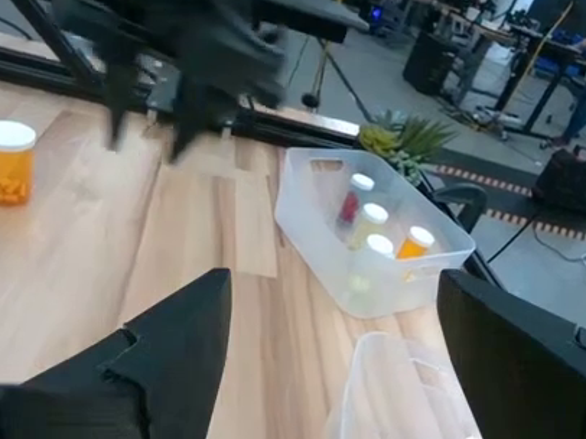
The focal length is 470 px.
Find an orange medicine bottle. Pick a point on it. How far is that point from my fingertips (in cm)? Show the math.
Where the fingertips would meet: at (344, 285), depth ≈ 10.9 cm
Orange medicine bottle: at (6, 137), depth ≈ 39.5 cm
Forward = object depth - fingertip depth = 39.5 - 10.9 = 28.6 cm
Right of the fingertips ≈ -26.0 cm
Down from the fingertips ≈ -7.6 cm
Distance = sqrt(forward^2 + right^2 + down^2) = sqrt(28.6^2 + (-26.0)^2 + (-7.6)^2) = 39.4 cm
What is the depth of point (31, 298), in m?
0.345
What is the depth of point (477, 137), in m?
4.310
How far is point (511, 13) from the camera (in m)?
4.411
